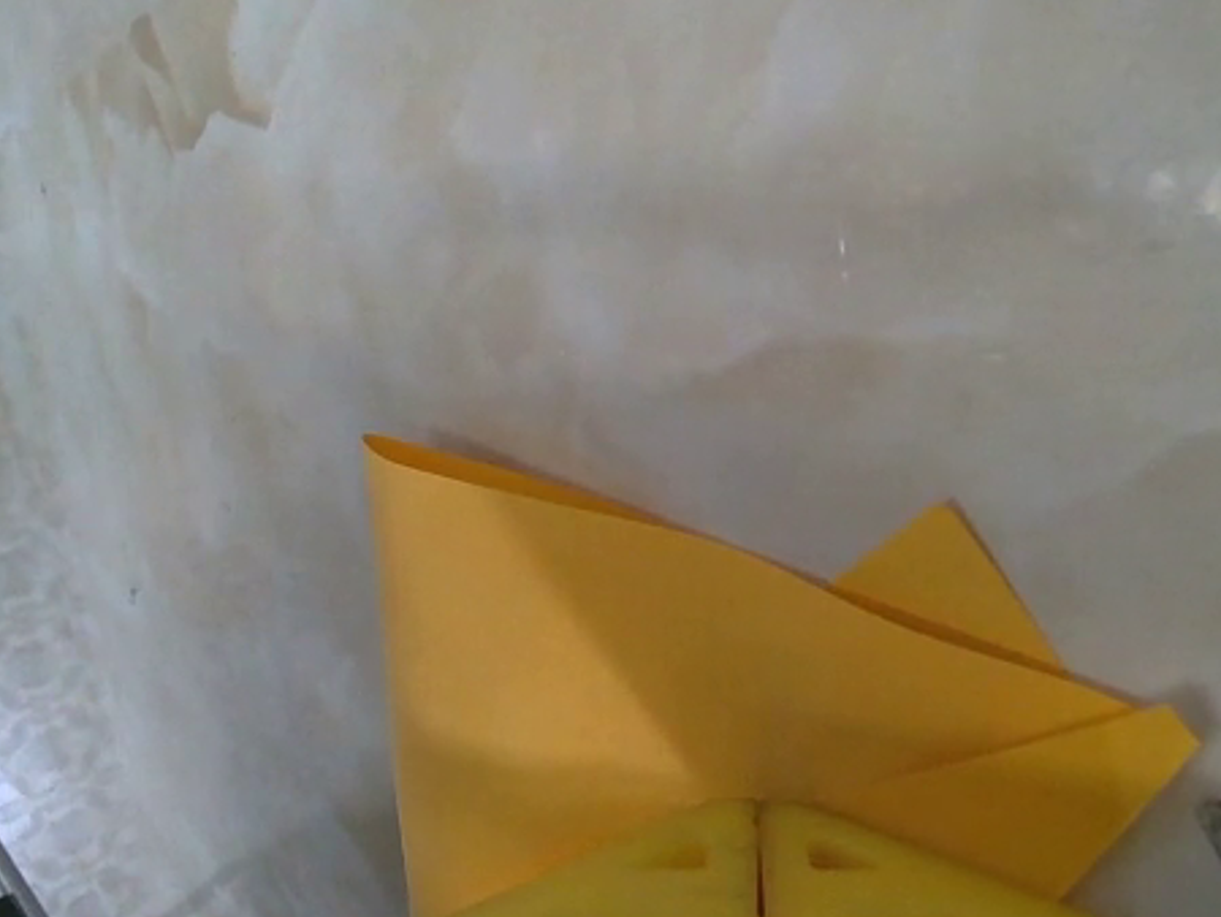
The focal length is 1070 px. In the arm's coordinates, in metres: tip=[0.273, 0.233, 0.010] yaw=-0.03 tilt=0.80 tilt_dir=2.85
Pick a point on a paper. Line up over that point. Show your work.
Paper: at (601, 671)
Spot straight below the gripper: (774, 845)
Offset right in the image ≈ -0.017 m
Offset up in the image ≈ 0.012 m
Image right, in the arm's axes = (cos(yaw), sin(yaw)) = (cos(-0.03), sin(-0.03)) = (1.000, -0.030)
Image up, in the arm's axes = (-sin(yaw), cos(yaw)) = (0.030, 1.000)
Move = offset right * image right + offset up * image up = -0.017 * (1.000, -0.030) + 0.012 * (0.030, 1.000) = (-0.017, 0.013) m
Goal = tip + move = (0.273, 0.233) + (-0.017, 0.013) = (0.256, 0.246) m
Distance to move = sqrt((-0.017)^2 + 0.013^2) = 0.021 m
Lined up to begin with (within 0.02 m)? 0.021 >= 0.02, so no
